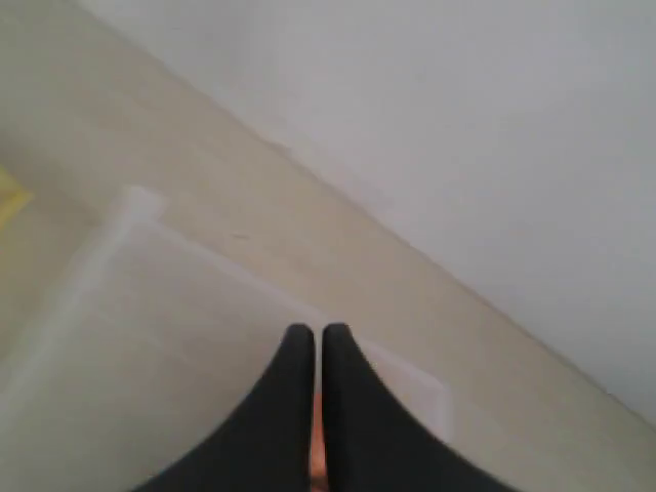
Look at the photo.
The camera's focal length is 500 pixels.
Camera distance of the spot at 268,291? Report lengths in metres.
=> 0.391 metres
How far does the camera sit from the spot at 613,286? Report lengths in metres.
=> 0.443 metres
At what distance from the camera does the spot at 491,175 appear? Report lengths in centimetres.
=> 42.5 centimetres
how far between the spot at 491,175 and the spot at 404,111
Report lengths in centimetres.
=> 9.1 centimetres
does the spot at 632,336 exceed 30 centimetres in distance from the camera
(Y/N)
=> Y
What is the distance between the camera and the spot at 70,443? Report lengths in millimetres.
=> 276 millimetres
